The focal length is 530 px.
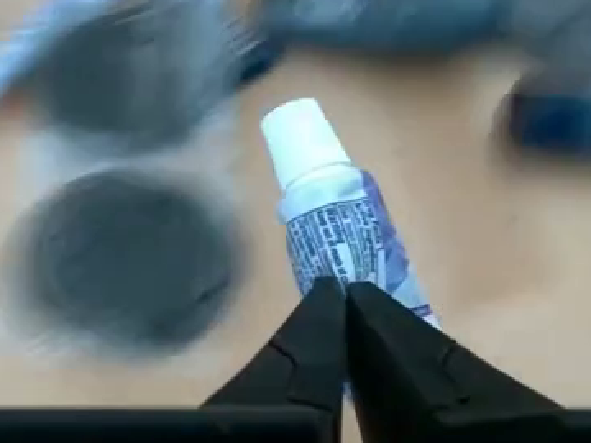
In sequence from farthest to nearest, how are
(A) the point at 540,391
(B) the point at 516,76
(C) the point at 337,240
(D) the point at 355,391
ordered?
1. (B) the point at 516,76
2. (A) the point at 540,391
3. (C) the point at 337,240
4. (D) the point at 355,391

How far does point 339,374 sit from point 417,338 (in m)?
0.016

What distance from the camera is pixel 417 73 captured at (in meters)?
0.250

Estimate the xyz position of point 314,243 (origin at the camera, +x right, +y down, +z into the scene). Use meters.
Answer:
(0.004, 0.005, 0.115)

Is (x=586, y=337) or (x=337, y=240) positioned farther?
(x=586, y=337)

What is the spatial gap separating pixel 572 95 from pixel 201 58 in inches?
6.38

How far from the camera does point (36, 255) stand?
0.748ft

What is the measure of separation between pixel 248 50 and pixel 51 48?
100mm

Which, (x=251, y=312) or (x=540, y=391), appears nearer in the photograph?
(x=540, y=391)

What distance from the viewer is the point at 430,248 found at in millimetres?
213

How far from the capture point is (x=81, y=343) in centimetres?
21.0

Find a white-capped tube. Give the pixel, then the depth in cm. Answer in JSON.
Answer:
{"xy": [332, 219], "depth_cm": 11.6}

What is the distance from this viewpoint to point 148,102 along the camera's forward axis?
0.250 metres

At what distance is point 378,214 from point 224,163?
0.438 feet

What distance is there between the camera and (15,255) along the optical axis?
0.232 meters

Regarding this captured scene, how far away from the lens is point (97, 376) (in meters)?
0.206

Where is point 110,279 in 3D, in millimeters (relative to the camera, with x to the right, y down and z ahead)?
(-73, 23, 212)

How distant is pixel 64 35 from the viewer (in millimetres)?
264
